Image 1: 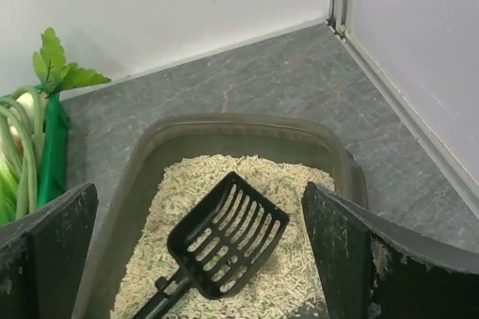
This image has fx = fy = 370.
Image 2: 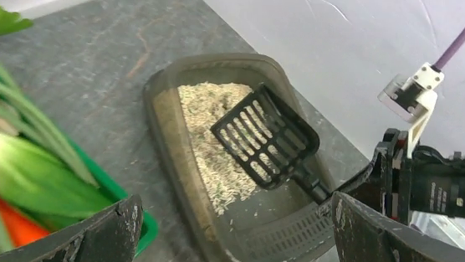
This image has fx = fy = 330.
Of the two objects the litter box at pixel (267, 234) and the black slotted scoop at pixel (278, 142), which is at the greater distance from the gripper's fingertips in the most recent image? the litter box
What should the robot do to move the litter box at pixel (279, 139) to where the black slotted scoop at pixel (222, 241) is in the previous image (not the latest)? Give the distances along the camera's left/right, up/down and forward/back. left by 6.5cm / down by 11.2cm / back by 1.2cm
